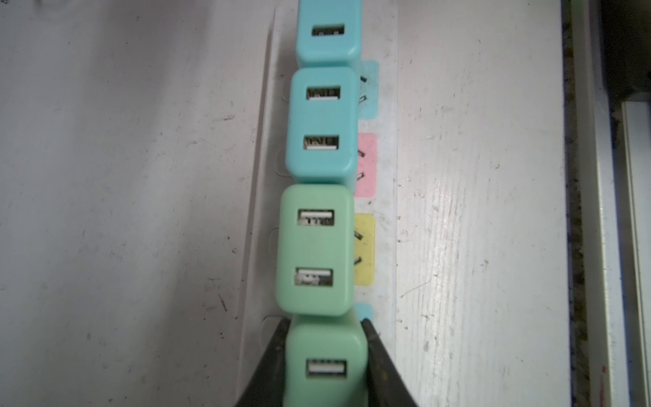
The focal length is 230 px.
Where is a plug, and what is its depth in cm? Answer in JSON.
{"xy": [317, 207], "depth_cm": 7.8}
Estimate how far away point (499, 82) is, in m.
0.155
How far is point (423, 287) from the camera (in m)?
0.140
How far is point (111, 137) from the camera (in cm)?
17.5
